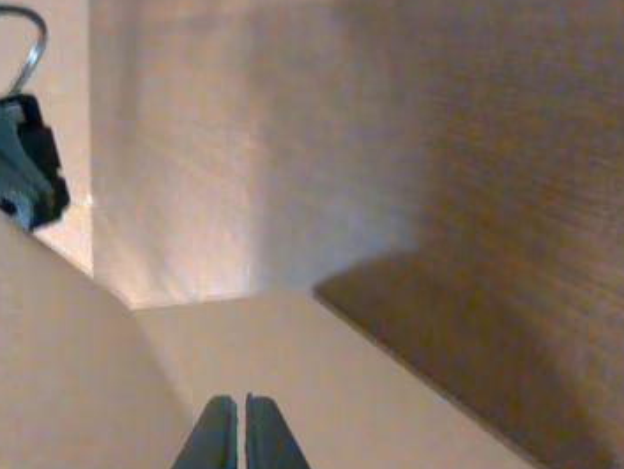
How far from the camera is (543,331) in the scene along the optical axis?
19.3 centimetres

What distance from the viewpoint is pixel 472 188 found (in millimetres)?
212

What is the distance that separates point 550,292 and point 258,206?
0.210 m

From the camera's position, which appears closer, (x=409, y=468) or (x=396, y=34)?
(x=409, y=468)

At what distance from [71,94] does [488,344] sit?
84.5cm

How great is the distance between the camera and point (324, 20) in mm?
282

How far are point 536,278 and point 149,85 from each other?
0.476 m

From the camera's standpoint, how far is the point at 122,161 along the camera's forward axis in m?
0.695

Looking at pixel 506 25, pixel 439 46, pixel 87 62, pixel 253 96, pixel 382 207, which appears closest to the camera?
pixel 506 25

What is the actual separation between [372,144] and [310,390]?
11.0 cm

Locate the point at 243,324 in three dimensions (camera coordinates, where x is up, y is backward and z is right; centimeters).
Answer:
(-4.1, -26.3, -3.2)

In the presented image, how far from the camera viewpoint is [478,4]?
0.201 m

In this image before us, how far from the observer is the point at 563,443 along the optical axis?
190 millimetres

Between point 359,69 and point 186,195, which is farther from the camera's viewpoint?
point 186,195

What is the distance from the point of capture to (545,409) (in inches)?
7.67

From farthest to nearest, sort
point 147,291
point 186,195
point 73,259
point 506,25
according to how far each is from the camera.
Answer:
point 73,259, point 147,291, point 186,195, point 506,25

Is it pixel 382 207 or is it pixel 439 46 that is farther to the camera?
pixel 382 207

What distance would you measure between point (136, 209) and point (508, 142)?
535mm

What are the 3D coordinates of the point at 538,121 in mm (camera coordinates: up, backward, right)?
(35, -186, 69)

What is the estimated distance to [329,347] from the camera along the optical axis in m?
0.259

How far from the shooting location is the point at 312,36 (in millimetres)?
293

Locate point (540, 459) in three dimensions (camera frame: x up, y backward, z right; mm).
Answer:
(-72, -198, 73)

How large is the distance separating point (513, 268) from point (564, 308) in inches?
0.84
